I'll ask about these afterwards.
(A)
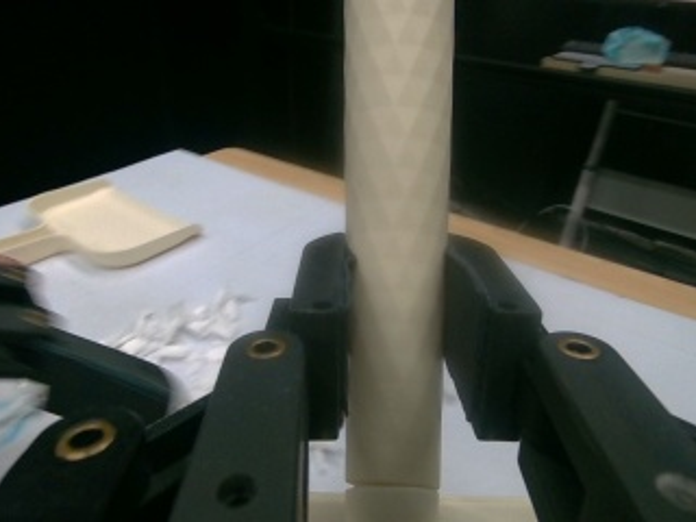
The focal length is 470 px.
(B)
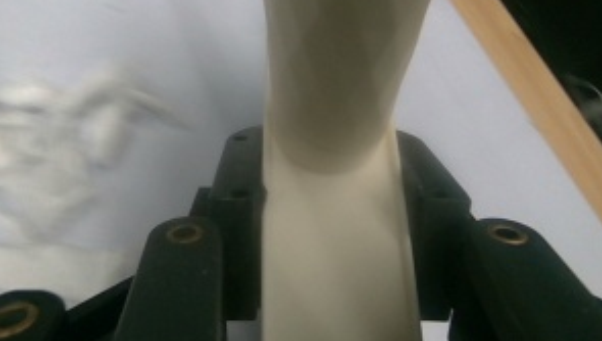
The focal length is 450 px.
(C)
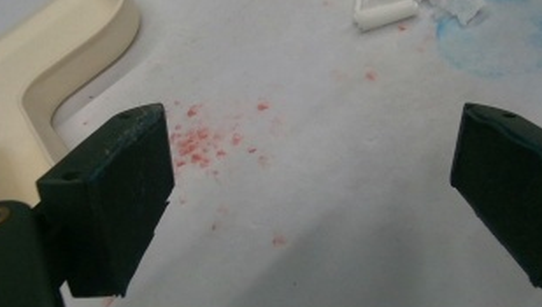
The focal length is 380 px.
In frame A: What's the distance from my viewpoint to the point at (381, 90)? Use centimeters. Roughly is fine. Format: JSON {"value_cm": 9}
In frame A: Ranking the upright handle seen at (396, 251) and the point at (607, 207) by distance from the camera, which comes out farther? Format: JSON {"value": "point at (607, 207)"}
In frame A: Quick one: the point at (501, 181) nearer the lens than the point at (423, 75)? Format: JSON {"value": false}
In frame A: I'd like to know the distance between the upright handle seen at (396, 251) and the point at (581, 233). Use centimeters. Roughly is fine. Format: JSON {"value_cm": 171}
